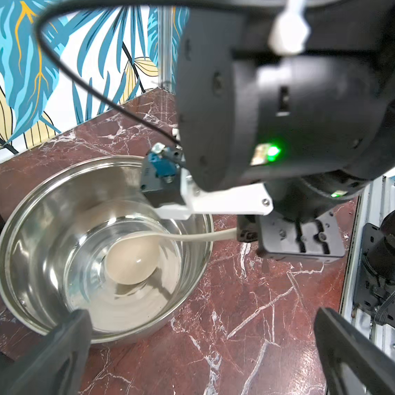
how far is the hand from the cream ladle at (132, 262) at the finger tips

299 millimeters.

